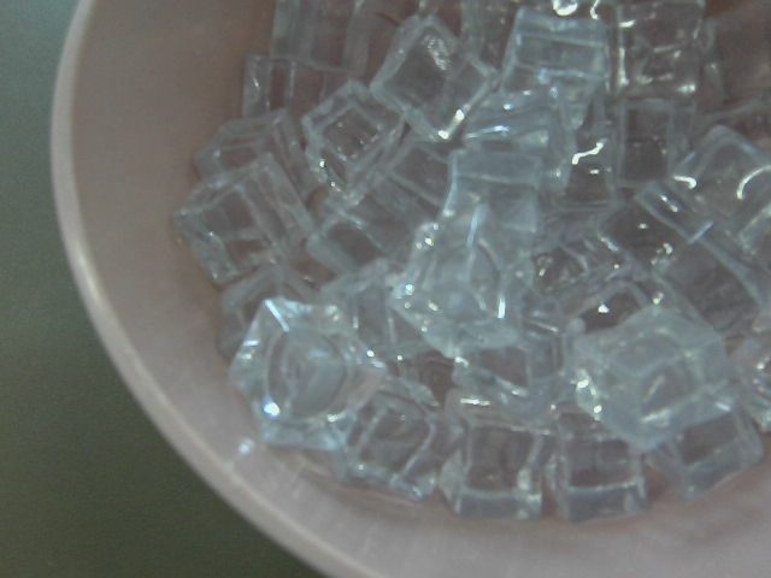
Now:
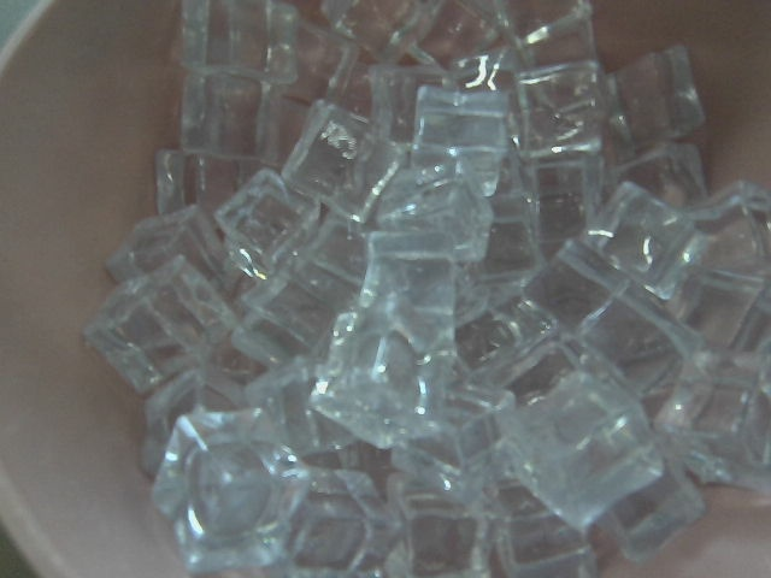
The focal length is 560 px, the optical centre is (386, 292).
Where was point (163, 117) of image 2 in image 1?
[258, 20]
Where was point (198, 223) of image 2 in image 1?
[284, 127]
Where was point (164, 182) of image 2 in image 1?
[250, 88]
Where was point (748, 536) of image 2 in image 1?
out of view
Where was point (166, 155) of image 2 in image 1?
[256, 60]
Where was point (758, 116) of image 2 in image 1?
out of view
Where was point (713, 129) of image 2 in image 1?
out of view
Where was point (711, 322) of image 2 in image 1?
out of view
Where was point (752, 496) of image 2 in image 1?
out of view
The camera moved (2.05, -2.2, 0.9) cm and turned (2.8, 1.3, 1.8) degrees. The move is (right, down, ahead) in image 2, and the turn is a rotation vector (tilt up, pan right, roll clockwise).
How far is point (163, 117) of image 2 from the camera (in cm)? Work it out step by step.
Match in image 1: (258, 20)
Lens distortion: small
Without the rotation = (258, 20) rotated by (-2.8, -1.3, -1.8) degrees = (240, 56)
Disparity in x = 240 − 163 = 77 px
Pixels from centre = 240 − 386 = -146 px
Depth = (focal length × move right − pixels from centre × move ahead) ÷ disparity = (560 × 2.05 − (-146) × 0.9) ÷ 77 = (1148 − (-131.4)) ÷ 77 = 1279.4 ÷ 77 = 16.6 cm
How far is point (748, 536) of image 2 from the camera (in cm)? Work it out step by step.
Match in image 1: out of view, so can't triangulate
Estimated depth ≈ 14.7 cm
